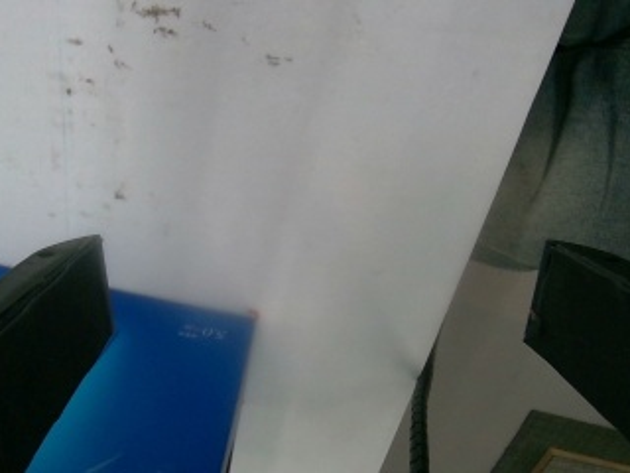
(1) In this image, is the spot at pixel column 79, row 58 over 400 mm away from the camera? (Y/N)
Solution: N
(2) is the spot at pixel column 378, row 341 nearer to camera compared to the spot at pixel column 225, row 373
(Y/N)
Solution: N
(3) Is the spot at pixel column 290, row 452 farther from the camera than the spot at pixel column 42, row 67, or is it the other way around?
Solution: spot at pixel column 290, row 452
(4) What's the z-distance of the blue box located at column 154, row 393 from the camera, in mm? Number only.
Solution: 253
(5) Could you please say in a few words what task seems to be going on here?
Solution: Possibly reaching for a blue object
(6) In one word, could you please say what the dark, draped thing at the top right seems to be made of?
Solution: Fabric
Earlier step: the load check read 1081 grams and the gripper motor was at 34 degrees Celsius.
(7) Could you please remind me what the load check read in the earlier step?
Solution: The load check read 1081 grams.
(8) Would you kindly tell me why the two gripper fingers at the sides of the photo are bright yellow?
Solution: The gripper fingers are actually black, not bright yellow.
